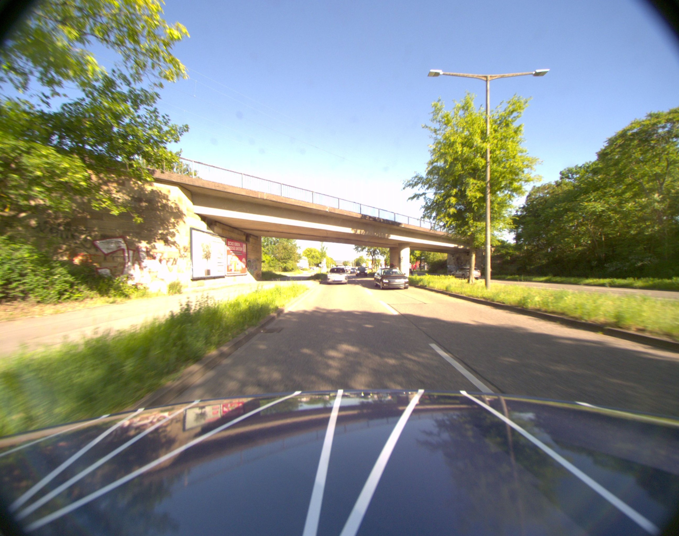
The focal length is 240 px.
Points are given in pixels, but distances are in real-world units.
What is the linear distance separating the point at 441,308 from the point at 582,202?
2743 cm

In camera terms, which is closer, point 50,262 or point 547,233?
point 50,262

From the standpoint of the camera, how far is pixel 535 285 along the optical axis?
22943 mm

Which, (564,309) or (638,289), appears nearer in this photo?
(564,309)

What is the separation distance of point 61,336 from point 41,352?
1.19m

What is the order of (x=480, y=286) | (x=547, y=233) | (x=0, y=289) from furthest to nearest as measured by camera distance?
(x=547, y=233) > (x=480, y=286) > (x=0, y=289)

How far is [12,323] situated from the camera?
6.05m

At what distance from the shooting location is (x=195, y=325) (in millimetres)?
5198

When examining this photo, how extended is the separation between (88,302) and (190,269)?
454 centimetres

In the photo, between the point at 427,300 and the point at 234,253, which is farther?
the point at 234,253

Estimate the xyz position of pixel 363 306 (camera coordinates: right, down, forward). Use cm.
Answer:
(101, 158, 1054)

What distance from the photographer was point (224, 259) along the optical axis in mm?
16336

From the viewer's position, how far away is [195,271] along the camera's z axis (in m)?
13.0

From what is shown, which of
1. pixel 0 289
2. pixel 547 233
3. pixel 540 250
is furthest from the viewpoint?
pixel 540 250

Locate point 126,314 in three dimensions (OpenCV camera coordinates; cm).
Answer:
(-686, 141, 764)

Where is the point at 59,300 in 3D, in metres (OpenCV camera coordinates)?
(-8.90, 0.94, 7.55)

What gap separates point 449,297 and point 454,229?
5066mm

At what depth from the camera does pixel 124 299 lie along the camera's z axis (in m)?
9.61

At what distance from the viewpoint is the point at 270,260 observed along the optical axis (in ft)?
201

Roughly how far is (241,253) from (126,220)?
342 inches

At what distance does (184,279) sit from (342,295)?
8715 millimetres

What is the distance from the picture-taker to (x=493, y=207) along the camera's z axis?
1325 centimetres

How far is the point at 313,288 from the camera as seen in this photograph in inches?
703
